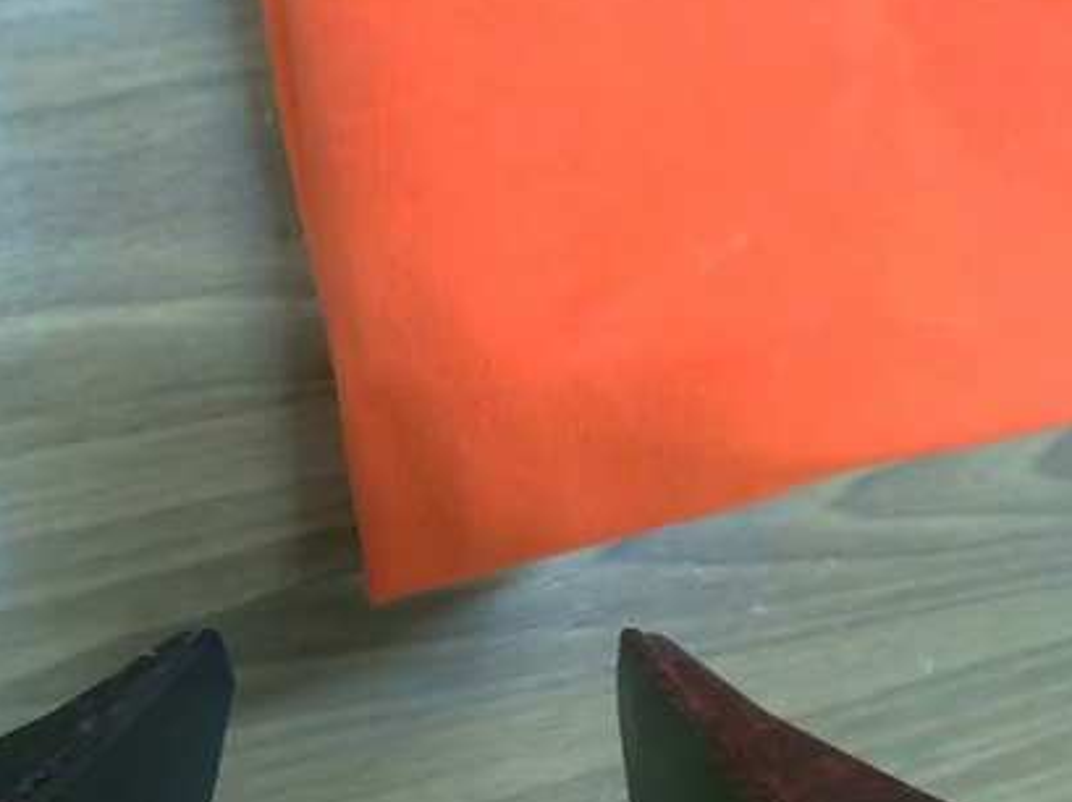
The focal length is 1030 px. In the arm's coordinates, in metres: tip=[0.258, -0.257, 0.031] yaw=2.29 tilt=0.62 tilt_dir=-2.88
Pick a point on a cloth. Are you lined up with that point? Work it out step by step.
Cloth: pixel (706, 200)
Where the gripper would land, going straight down: (391, 607)
Error right in the picture: about 0.048 m
Error up in the picture: about 0.062 m
Picture right, in the arm's axes = (cos(yaw), sin(yaw)) = (cos(2.29), sin(2.29)) = (-0.659, 0.752)
Picture up, in the arm's axes = (-sin(yaw), cos(yaw)) = (-0.752, -0.659)
Move = error right * picture right + error up * picture up = 0.048 * (-0.659, 0.752) + 0.062 * (-0.752, -0.659) = (-0.078, -0.005) m
New position = tip + move = (0.258, -0.257) + (-0.078, -0.005) = (0.180, -0.262) m
Length of the move = sqrt((-0.078)^2 + (-0.005)^2) = 0.078 m
Lined up (within 0.02 m)? 0.078 >= 0.02, so no
